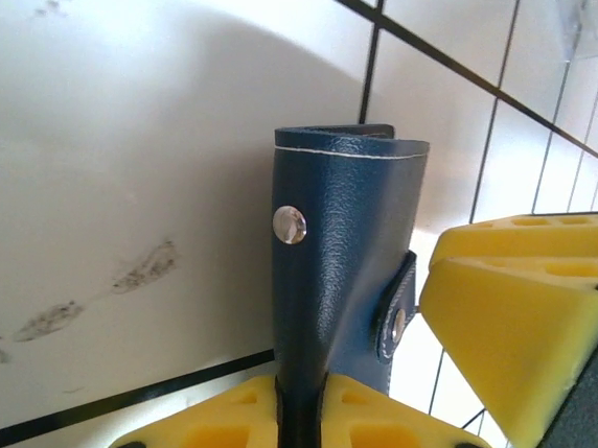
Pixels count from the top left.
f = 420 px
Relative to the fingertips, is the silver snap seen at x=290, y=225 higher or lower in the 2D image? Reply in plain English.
The silver snap seen at x=290, y=225 is higher in the 2D image.

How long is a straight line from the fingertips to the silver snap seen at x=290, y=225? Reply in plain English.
The silver snap seen at x=290, y=225 sits 4 centimeters from the gripper's fingertips.

